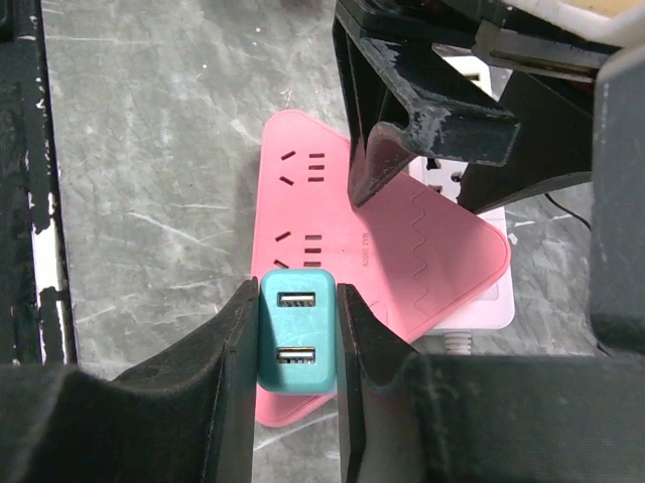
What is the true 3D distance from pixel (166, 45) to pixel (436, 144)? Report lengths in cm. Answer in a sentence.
The direct distance between pixel (166, 45) and pixel (436, 144) works out to 22.0cm.
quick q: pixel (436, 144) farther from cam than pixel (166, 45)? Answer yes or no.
No
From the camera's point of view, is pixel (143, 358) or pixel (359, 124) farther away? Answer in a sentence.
In terms of distance to the camera, between pixel (359, 124) and pixel (143, 358) the larger belongs to pixel (143, 358).
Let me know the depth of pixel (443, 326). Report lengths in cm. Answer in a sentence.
Pixel (443, 326) sits 21.0cm from the camera.
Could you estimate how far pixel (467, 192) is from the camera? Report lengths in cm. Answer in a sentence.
In camera coordinates, pixel (467, 192) has a depth of 20.1cm.
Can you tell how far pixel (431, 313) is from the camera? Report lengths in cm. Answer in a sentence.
Along the camera's viewing axis, pixel (431, 313) is 18.9cm out.
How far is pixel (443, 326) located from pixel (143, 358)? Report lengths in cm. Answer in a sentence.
The straight-line distance between pixel (443, 326) and pixel (143, 358) is 14.2cm.
